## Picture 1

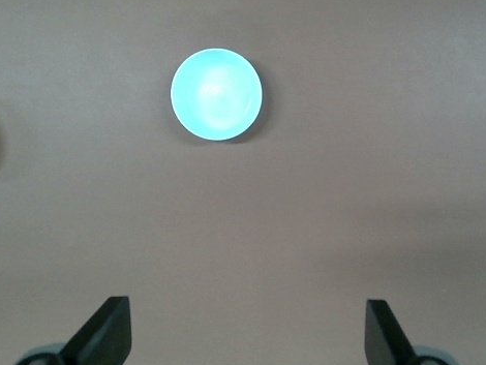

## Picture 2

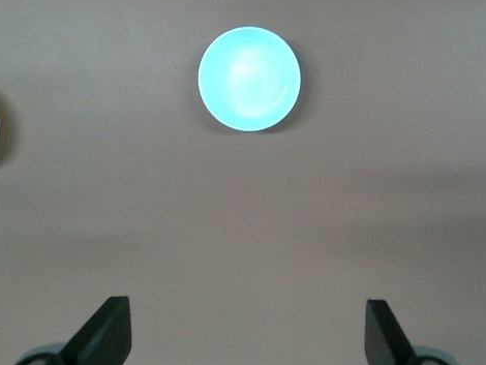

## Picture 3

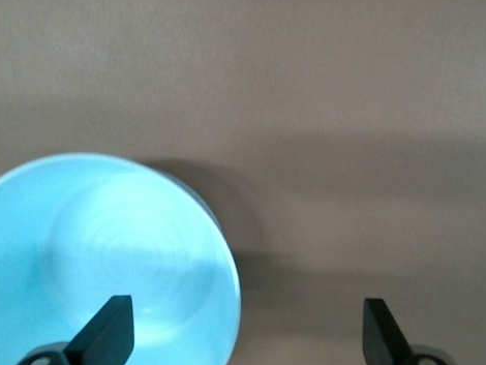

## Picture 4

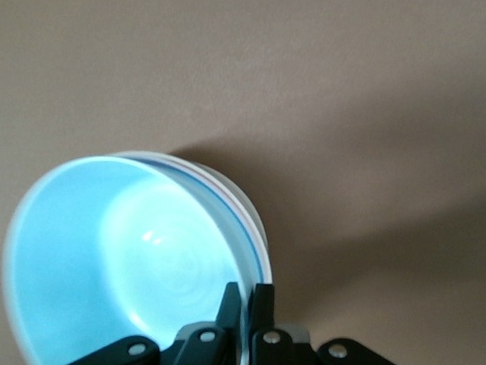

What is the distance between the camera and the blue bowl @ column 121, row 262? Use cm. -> 22.1 cm
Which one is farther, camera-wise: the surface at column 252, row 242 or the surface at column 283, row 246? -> The surface at column 283, row 246
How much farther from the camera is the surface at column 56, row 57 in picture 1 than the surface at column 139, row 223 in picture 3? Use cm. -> 37.7 cm
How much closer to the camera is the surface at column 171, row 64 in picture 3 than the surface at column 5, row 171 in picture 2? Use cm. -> 37.7 cm
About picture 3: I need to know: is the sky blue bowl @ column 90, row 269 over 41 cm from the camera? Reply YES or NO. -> NO
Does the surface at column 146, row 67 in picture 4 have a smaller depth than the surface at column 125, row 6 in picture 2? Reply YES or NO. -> YES
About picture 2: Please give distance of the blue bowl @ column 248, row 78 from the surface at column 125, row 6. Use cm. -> 18.0 cm
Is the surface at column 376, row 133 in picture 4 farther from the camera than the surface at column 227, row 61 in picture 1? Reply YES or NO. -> NO
